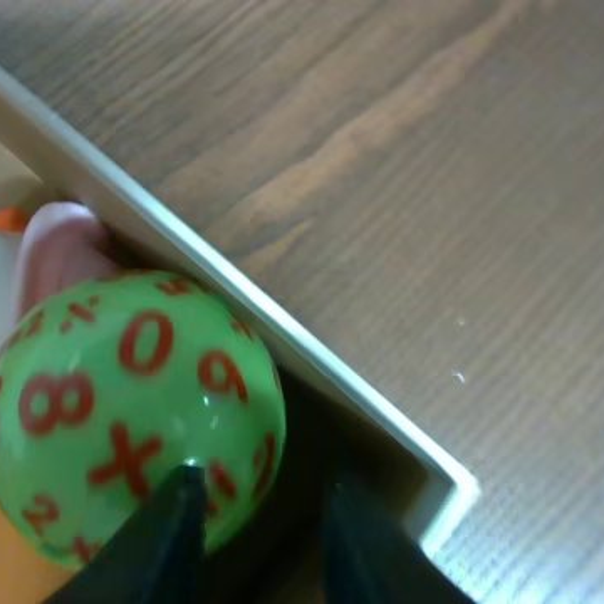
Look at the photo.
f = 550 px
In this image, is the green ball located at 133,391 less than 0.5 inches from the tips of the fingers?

Nope

